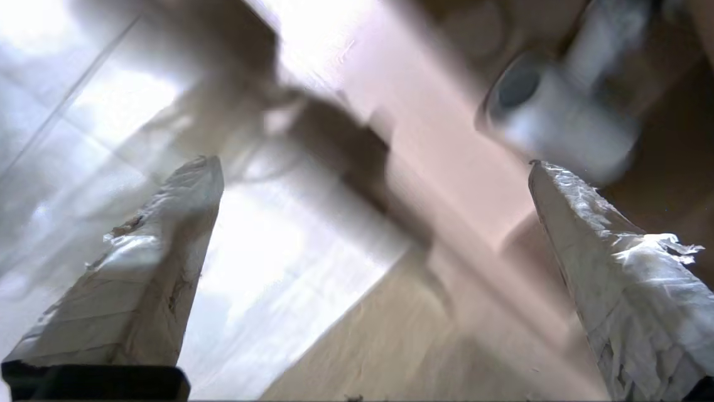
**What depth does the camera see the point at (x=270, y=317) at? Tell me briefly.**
The camera sees the point at (x=270, y=317) at a depth of 726 millimetres.

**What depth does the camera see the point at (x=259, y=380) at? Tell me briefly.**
The camera sees the point at (x=259, y=380) at a depth of 787 millimetres.

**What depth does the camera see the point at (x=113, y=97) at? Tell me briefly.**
The camera sees the point at (x=113, y=97) at a depth of 523 millimetres.

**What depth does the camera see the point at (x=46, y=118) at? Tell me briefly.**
The camera sees the point at (x=46, y=118) at a depth of 515 millimetres.

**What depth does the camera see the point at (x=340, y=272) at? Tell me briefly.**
The camera sees the point at (x=340, y=272) at a depth of 719 millimetres.

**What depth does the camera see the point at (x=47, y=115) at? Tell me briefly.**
The camera sees the point at (x=47, y=115) at a depth of 515 millimetres.

